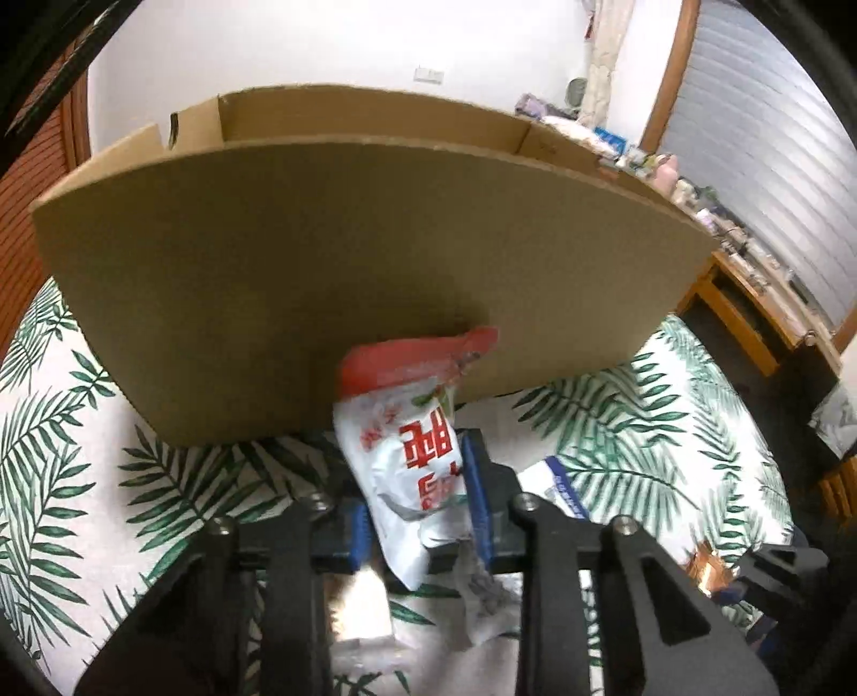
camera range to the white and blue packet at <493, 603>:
0.094 m
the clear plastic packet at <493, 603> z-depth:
0.094 m
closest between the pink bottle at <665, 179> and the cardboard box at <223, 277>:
The cardboard box
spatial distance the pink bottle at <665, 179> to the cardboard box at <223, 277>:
1.801 m
